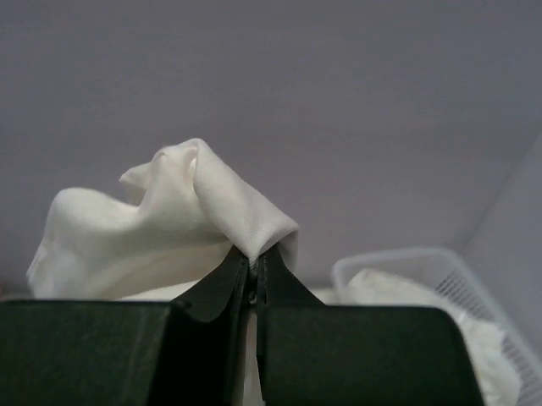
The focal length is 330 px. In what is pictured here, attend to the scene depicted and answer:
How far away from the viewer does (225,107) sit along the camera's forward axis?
1.456 feet

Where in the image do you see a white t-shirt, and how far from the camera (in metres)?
(170, 220), 0.145 metres

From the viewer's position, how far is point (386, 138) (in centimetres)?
49.3

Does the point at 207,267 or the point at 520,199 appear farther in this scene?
the point at 520,199

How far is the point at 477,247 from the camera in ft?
2.117

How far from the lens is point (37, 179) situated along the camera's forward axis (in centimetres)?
49.7

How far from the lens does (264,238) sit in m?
0.122

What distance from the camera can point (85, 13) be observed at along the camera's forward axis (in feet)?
1.186

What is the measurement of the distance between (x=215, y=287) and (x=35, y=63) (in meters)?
0.446

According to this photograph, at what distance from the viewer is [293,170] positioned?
1.706ft

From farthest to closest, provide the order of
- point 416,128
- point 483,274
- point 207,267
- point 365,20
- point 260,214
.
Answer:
1. point 483,274
2. point 416,128
3. point 365,20
4. point 207,267
5. point 260,214

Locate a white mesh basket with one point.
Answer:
(406, 263)

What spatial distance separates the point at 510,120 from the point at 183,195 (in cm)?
53.5

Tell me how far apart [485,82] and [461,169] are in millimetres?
147

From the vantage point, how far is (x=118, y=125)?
45.0 cm

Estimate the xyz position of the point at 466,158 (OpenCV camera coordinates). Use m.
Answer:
(0.312, -0.079, 0.526)

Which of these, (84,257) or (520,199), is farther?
(520,199)

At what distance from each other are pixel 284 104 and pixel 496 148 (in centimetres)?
34.9

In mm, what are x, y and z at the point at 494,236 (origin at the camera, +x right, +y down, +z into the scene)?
(407, 52, 599)
